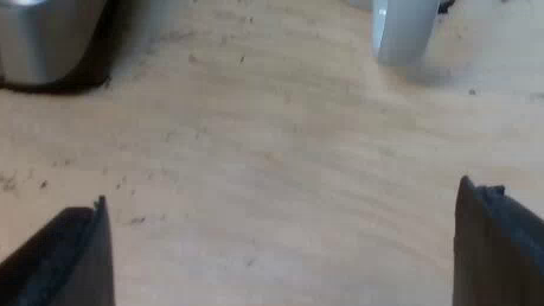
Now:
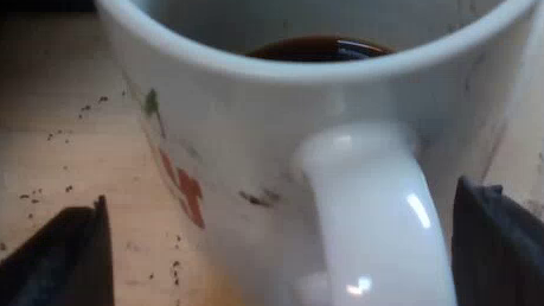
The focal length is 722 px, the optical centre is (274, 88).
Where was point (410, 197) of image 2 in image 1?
out of view
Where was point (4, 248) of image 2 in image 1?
out of view
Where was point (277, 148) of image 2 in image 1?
out of view
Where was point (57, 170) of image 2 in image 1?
out of view
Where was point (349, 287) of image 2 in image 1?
out of view
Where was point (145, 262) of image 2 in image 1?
out of view
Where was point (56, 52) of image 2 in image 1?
out of view
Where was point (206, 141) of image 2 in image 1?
out of view
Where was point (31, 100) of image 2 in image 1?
out of view
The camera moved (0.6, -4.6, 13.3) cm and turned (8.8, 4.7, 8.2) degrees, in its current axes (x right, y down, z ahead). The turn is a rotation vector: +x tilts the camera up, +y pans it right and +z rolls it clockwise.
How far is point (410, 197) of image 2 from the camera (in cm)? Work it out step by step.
Match in image 1: out of view, so can't triangulate
Depth by eye ~ 10.4 cm
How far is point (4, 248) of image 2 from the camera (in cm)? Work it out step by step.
Match in image 1: out of view, so can't triangulate
Depth by eye ~ 19.4 cm
